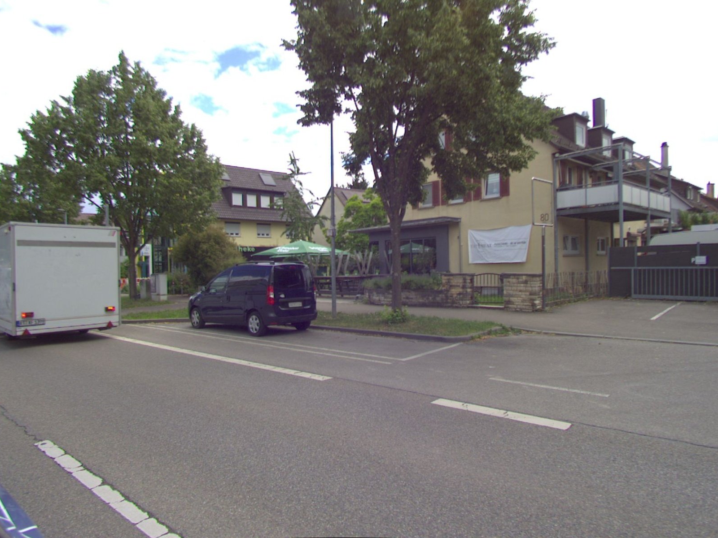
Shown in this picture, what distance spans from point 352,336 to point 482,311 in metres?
5.36

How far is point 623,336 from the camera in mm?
9811

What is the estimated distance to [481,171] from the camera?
12.0 m

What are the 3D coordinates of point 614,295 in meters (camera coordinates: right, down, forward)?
(9.59, 0.96, 17.16)

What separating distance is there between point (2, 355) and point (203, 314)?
4.52 metres

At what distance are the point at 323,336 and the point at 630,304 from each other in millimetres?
10305

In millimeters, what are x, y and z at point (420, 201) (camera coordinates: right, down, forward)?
(1940, -2094, 14289)

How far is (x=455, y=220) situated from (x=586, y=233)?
628 centimetres

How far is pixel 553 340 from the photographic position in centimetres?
954

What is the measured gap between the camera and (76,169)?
64.7 ft

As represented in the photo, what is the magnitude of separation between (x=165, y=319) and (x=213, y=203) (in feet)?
26.6

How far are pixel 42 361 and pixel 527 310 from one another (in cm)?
1233

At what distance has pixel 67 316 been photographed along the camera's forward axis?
9.82 m

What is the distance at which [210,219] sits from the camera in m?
23.4

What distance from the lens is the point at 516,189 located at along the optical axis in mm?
21140

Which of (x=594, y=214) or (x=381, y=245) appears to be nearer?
(x=594, y=214)

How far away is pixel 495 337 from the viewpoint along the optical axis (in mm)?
10375

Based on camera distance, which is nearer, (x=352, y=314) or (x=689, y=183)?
(x=352, y=314)

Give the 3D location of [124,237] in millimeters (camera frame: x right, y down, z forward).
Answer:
(-5679, -743, 10653)

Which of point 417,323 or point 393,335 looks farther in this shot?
point 417,323

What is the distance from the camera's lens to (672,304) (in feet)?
47.5

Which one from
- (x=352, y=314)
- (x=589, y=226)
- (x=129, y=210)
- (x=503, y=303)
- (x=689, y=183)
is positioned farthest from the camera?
(x=689, y=183)

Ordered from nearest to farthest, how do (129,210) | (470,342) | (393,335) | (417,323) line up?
1. (470,342)
2. (393,335)
3. (417,323)
4. (129,210)
